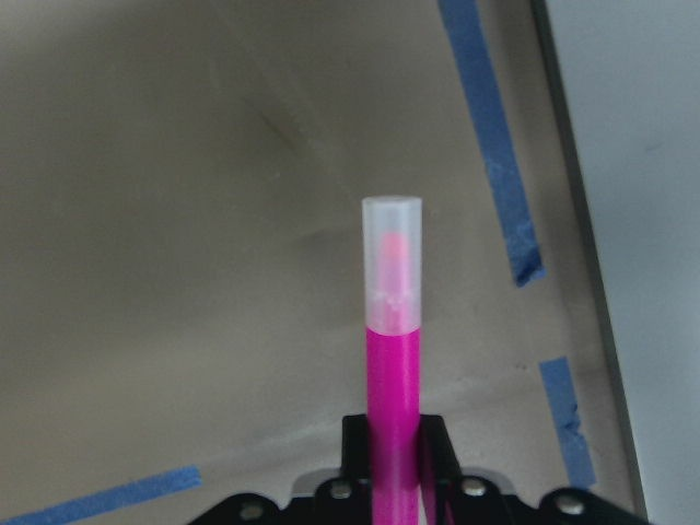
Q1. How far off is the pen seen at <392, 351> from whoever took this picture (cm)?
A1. 14.3 cm.

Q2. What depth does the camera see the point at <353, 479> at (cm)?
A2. 11.7 cm.

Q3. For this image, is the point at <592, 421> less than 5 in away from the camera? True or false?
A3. False.

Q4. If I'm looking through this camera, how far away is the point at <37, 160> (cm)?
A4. 15.7 cm.

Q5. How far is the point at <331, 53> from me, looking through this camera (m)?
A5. 0.149 m.

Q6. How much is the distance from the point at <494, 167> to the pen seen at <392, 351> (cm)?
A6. 6.6 cm.

